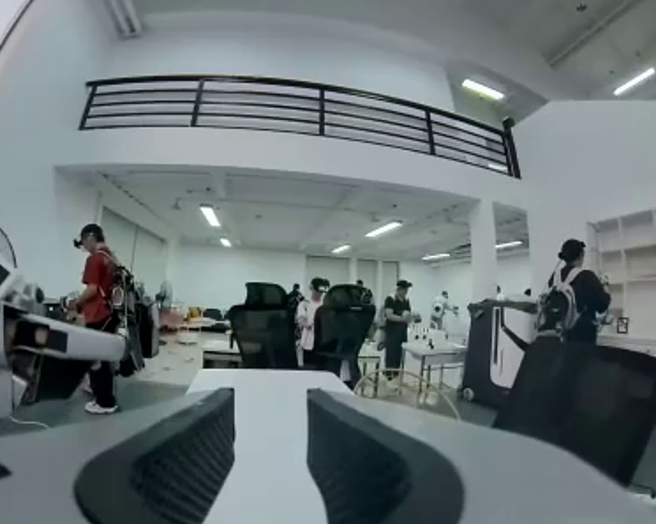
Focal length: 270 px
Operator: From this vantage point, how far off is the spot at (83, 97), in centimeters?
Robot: 228.2
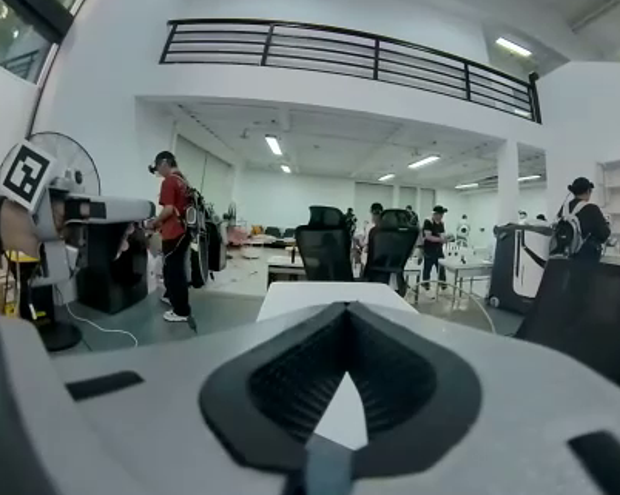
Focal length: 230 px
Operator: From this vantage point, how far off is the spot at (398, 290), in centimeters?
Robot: 187.3
